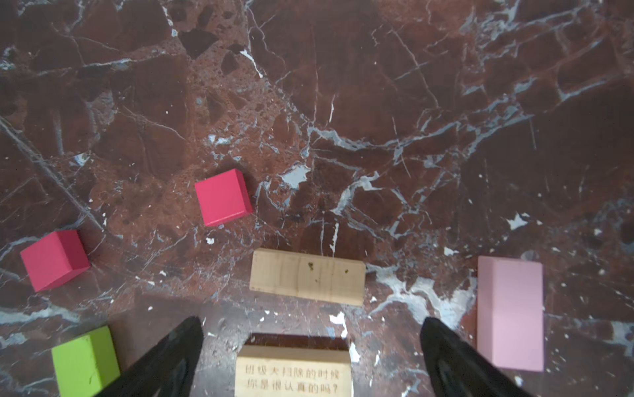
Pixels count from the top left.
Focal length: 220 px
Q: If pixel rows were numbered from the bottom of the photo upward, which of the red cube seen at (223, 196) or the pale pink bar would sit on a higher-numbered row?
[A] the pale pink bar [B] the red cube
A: [B] the red cube
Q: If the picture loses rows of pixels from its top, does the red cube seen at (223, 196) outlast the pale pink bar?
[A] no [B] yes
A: [A] no
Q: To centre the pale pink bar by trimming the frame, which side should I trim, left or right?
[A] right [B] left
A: [B] left
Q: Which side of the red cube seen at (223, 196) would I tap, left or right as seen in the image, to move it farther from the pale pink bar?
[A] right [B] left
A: [A] right
